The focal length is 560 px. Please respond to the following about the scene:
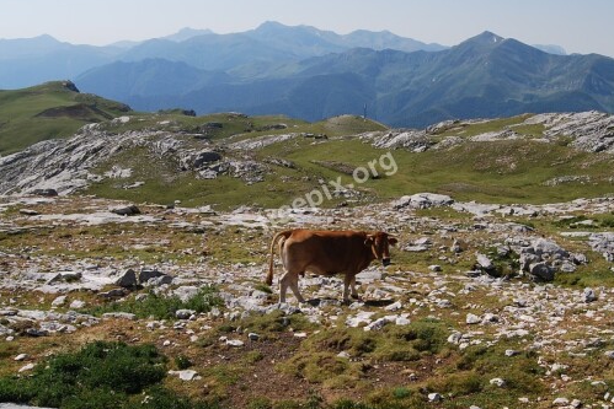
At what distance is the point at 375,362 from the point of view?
14.4 meters

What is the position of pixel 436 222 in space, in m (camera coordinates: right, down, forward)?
(8.95, 1.30, 37.78)

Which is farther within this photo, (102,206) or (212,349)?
(102,206)

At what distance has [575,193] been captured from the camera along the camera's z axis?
229 ft

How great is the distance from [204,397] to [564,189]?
70231mm

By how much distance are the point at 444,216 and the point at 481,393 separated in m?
31.6

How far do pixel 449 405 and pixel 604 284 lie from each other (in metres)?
10.5

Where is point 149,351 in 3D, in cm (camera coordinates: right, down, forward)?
(-443, 421, 1605)

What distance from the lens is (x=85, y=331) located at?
18.6m

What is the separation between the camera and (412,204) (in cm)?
4908

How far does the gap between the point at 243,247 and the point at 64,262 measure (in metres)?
8.92

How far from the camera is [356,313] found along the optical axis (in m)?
17.7

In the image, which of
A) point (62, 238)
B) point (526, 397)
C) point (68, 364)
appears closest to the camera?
point (526, 397)

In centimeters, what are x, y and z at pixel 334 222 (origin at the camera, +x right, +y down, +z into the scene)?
(198, 135, 3945)

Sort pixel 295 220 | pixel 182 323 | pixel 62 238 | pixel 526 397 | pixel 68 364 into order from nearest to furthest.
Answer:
pixel 526 397 → pixel 68 364 → pixel 182 323 → pixel 62 238 → pixel 295 220

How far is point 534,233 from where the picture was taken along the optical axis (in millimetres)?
31562

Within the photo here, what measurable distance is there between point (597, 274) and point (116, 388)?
671 inches

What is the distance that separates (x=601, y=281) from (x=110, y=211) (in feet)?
118

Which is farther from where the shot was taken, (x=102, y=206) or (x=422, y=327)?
(x=102, y=206)

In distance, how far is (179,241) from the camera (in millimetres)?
33700

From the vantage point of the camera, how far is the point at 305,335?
16667mm

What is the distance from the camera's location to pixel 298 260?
61.7 feet

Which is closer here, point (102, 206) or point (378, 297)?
point (378, 297)
